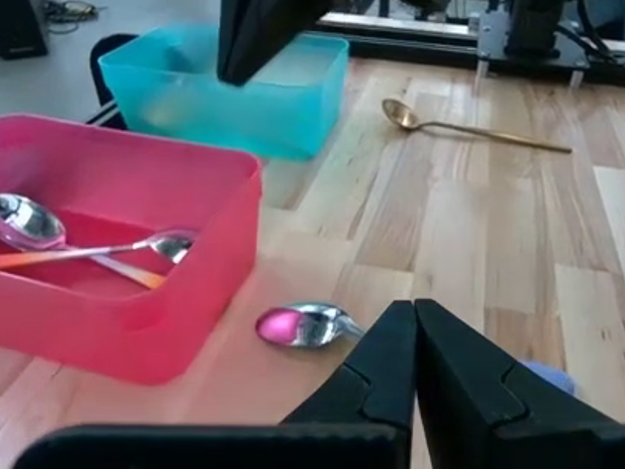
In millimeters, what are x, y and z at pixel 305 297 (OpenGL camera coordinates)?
(-3, -37, -295)

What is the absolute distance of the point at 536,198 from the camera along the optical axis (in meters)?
0.369

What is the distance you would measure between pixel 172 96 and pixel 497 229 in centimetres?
27.5

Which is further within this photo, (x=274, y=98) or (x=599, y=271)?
(x=274, y=98)

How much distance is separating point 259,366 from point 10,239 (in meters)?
0.171

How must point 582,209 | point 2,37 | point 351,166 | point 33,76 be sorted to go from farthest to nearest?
point 2,37, point 33,76, point 351,166, point 582,209

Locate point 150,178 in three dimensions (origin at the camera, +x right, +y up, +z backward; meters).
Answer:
(-0.101, 0.035, -0.331)

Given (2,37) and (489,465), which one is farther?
(2,37)

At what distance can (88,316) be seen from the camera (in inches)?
8.58

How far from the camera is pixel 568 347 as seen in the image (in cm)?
25.7

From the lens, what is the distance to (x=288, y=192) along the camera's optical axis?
38.4 centimetres

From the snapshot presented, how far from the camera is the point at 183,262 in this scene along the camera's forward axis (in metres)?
0.224

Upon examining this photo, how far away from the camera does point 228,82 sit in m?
0.279

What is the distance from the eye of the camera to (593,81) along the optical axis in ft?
1.791

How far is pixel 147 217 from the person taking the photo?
0.349 metres

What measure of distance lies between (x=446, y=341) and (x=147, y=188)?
0.947 feet

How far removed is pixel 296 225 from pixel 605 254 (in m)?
0.211

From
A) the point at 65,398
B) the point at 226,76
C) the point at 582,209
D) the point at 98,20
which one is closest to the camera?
the point at 65,398

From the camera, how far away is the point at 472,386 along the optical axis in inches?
2.58

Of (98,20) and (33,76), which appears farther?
(98,20)

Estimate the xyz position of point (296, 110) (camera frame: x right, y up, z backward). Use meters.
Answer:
(-0.011, 0.096, -0.394)

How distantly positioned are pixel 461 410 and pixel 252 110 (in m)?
0.363

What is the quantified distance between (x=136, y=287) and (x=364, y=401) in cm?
26.5
